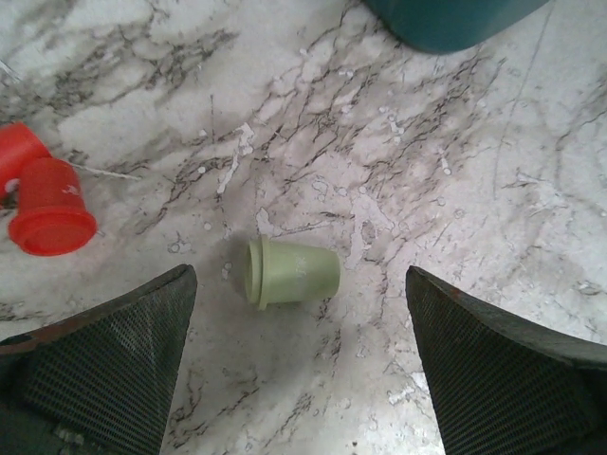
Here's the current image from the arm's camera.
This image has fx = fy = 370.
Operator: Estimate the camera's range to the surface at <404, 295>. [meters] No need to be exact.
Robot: 0.20 m
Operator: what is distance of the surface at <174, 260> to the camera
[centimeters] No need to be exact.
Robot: 20 cm
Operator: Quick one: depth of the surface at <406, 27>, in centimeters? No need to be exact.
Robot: 23 cm
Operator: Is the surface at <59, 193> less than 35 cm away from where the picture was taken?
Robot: Yes
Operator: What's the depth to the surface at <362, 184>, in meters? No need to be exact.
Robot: 0.22 m
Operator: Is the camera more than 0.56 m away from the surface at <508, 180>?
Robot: No
